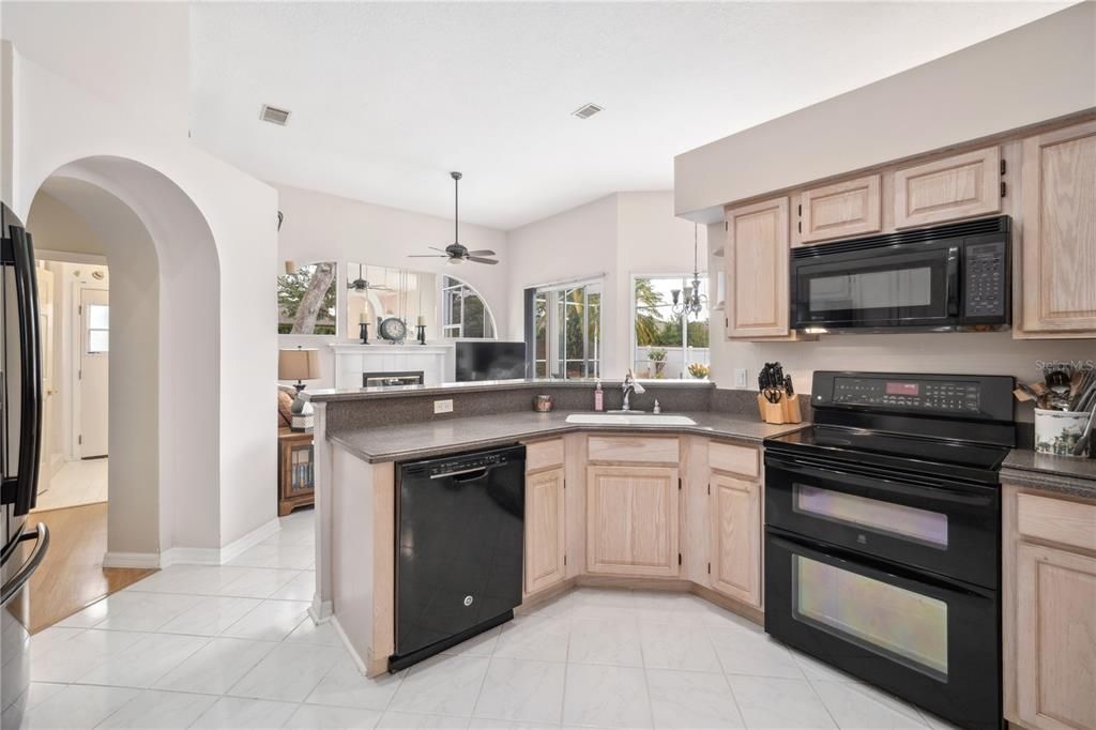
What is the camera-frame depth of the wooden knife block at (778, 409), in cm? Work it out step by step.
Opposite edges: (758, 409), (801, 409)
Physical size across the line of sight: about 22.7 cm
Apparent size = 801 - 758 = 43 px
Focal length: about 480 px
Distance = focal length * physical size / apparent size = 480 * 22.7 / 43 = 253.4 cm
